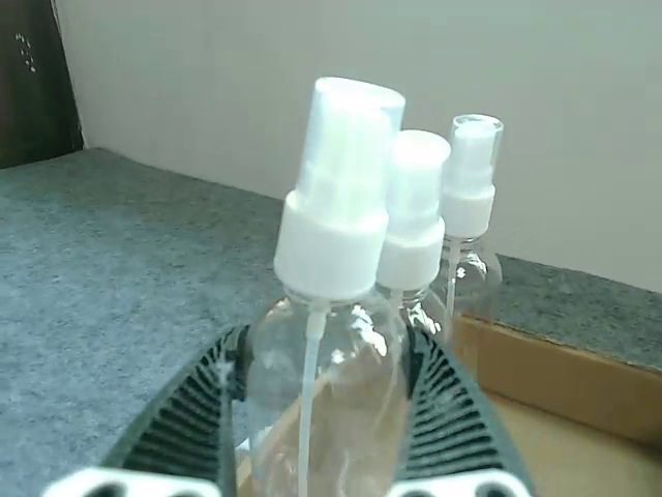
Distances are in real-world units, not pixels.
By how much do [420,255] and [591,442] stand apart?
15.3 centimetres

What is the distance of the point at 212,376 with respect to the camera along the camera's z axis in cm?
9.9

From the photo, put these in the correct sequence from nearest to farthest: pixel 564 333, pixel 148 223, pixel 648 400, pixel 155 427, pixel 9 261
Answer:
pixel 155 427 → pixel 648 400 → pixel 564 333 → pixel 9 261 → pixel 148 223

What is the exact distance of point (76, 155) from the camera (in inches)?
23.76

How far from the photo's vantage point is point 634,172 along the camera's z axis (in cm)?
31.6

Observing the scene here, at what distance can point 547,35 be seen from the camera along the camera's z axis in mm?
312

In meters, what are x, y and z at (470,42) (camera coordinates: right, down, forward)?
(0.092, -0.149, 0.338)

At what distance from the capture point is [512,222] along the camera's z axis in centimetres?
37.2

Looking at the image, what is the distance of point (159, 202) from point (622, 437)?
0.427m

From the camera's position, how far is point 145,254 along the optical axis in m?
0.377

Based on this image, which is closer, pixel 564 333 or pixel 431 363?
pixel 431 363

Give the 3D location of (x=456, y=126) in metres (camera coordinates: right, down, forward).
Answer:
(0.040, -0.043, 0.163)

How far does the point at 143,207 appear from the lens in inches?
18.16

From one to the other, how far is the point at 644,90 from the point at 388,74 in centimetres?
18.0

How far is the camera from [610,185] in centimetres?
32.7

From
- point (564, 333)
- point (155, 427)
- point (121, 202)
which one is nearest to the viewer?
point (155, 427)

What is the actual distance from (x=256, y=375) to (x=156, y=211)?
386 mm

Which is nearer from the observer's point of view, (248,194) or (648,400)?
(648,400)

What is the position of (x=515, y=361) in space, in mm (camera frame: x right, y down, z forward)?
(84, 55, 228)

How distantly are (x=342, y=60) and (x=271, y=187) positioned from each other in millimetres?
155

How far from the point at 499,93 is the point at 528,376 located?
0.690ft

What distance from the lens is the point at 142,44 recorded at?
0.509 metres

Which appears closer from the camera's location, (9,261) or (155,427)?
(155,427)
